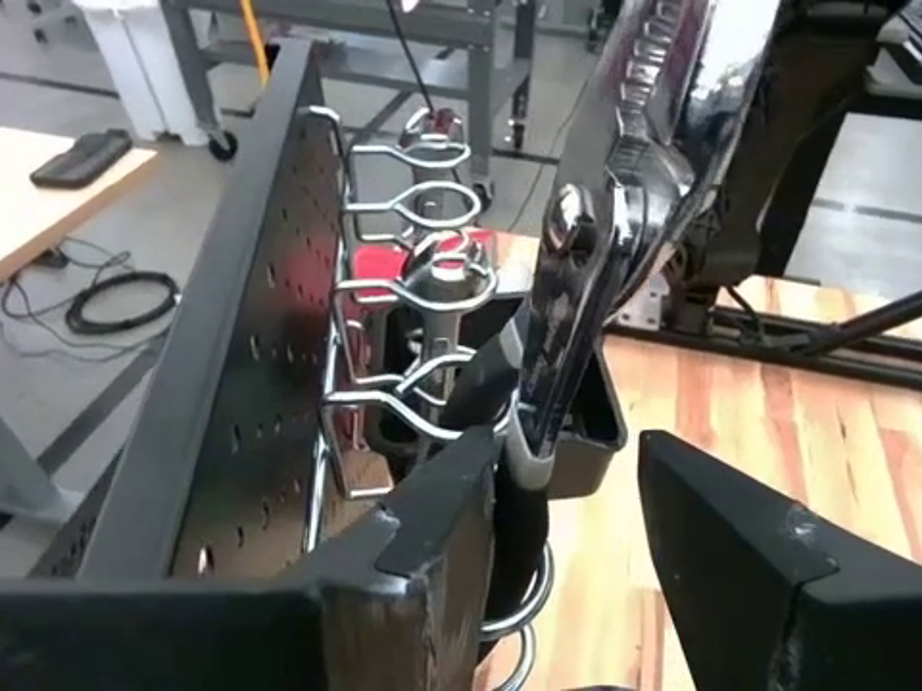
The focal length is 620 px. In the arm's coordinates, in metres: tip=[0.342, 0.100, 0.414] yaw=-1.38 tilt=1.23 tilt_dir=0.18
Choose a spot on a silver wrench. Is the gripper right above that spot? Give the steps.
Silver wrench: pixel (598, 250)
Spot straight below the gripper: (573, 461)
Error right in the picture: about -0.001 m
Error up in the picture: about 0.002 m
Picture right, in the arm's axes = (cos(yaw), sin(yaw)) = (cos(-1.38), sin(-1.38)) = (0.190, -0.982)
Picture up, in the arm's axes = (-sin(yaw), cos(yaw)) = (0.982, 0.190)
Move = error right * picture right + error up * picture up = -0.001 * (0.190, -0.982) + 0.002 * (0.982, 0.190) = (0.002, 0.001) m
New position = tip + move = (0.342, 0.100) + (0.002, 0.001) = (0.344, 0.101) m
Length of the move = sqrt(0.002^2 + 0.001^2) = 0.002 m
Lined up (within 0.02 m)? 0.002 < 0.02, so yes
